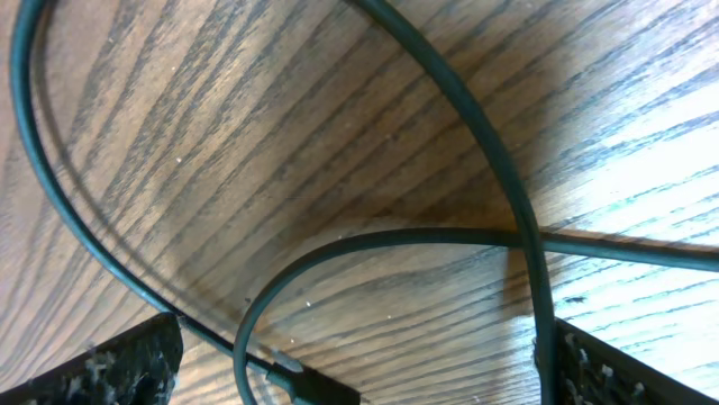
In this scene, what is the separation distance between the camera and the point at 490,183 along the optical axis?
0.088 meters

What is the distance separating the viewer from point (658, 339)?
0.097 metres

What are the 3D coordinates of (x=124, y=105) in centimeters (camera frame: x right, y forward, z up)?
(-6.5, 10.0, 2.7)

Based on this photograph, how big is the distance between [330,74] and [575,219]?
0.068 metres

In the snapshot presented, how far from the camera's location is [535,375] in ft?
0.367

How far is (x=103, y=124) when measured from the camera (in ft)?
0.342

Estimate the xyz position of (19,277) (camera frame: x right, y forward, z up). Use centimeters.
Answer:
(-13.8, 14.6, -3.0)

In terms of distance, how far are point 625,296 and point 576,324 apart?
15mm

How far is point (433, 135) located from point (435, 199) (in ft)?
0.055

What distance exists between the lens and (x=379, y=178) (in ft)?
0.306

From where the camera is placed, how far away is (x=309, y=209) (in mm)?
102

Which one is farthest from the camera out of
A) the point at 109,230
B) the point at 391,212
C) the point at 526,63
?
the point at 109,230

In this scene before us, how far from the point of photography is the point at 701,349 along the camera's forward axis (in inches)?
3.77

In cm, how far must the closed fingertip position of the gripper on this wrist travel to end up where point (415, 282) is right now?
2.2

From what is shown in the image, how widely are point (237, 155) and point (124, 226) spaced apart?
0.055 m

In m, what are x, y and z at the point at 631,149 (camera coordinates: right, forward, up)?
(0.059, 0.078, 0.012)

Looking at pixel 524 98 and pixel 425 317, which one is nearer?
pixel 524 98

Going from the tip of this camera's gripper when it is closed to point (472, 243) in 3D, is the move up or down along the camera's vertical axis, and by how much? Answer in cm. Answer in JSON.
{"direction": "up", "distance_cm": 2.3}

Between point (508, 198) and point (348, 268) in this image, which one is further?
point (348, 268)

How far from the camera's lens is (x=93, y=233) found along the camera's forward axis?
125mm

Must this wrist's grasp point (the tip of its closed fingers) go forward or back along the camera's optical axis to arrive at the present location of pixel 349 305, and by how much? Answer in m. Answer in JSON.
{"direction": "forward", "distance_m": 0.020}

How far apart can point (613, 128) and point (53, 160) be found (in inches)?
6.14

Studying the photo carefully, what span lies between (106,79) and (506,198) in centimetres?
10.9

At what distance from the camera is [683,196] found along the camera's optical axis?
0.080 metres

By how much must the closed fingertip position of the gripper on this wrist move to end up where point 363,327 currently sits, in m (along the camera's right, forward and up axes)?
(0.002, 0.023, -0.006)

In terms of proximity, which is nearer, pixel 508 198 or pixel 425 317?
pixel 508 198

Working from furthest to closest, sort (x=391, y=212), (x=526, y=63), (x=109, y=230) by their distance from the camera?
(x=109, y=230) → (x=391, y=212) → (x=526, y=63)
